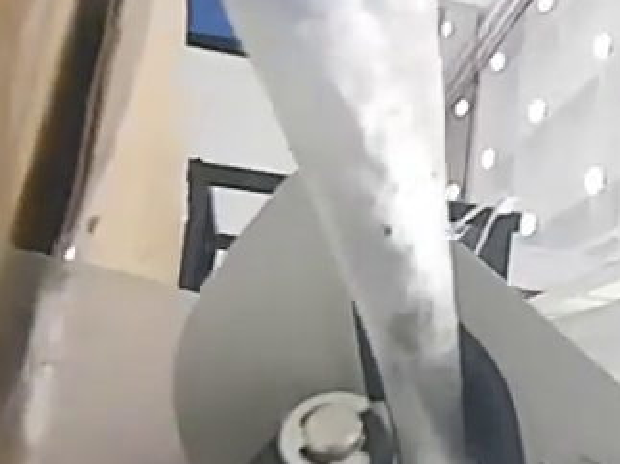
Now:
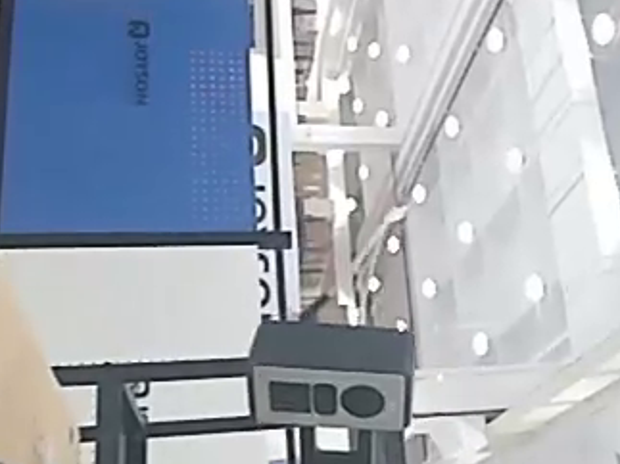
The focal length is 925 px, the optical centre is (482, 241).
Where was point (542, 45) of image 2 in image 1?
out of view
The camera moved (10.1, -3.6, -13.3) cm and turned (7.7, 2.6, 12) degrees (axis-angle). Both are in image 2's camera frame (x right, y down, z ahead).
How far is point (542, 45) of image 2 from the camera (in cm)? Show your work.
Same point in image 1: out of view, so can't triangulate
Depth by eye ≈ 569.4 cm
